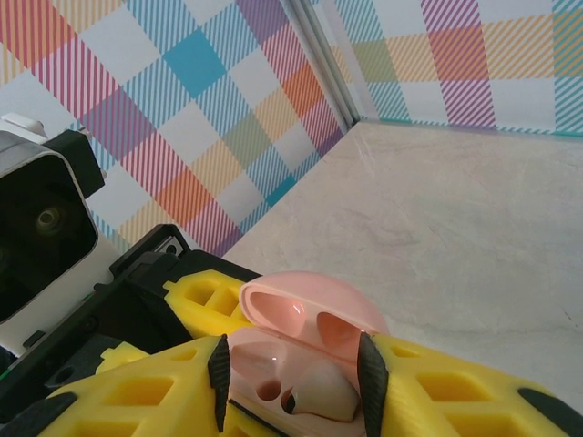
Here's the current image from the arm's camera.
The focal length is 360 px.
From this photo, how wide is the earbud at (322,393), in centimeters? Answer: approximately 1.6 centimeters
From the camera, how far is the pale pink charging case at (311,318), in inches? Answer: approximately 3.9 inches
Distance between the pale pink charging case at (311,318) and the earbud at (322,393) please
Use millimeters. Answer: approximately 19 millimeters
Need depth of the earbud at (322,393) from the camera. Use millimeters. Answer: approximately 90 millimeters
